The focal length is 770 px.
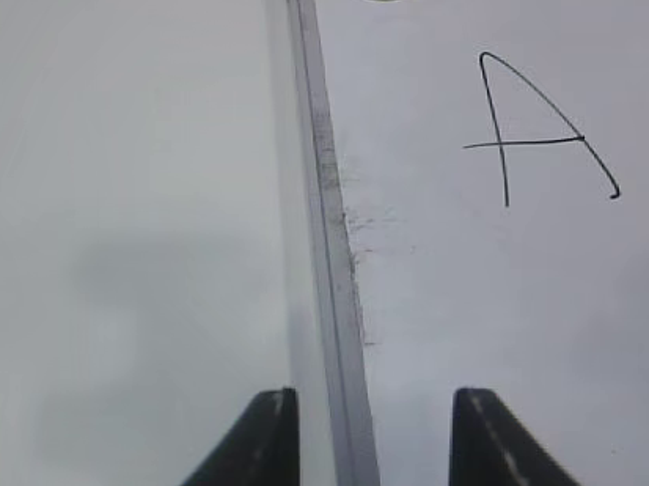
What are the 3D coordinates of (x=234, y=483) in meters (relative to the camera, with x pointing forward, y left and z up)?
(0.088, 0.010, -0.027)

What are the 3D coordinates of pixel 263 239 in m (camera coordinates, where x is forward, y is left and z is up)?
(0.397, 0.031, 0.002)

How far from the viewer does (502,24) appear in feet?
1.606

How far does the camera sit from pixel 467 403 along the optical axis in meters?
0.110

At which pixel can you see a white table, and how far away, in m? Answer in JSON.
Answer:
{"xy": [63, 205], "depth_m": 0.422}

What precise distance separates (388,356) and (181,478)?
0.102 meters

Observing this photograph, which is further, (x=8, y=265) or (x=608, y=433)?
(x=8, y=265)

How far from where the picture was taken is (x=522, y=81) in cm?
45.5

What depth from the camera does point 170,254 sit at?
39.6 cm

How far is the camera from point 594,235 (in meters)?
0.381

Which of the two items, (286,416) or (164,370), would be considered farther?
(164,370)

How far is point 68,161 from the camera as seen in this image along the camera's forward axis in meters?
0.442

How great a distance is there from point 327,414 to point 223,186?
5.80 inches

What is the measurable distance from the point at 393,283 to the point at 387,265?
0.011 meters

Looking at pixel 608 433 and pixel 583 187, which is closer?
pixel 608 433

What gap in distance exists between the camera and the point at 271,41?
1.633ft

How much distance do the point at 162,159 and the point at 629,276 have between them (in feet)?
0.837

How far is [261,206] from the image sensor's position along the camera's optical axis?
411 mm
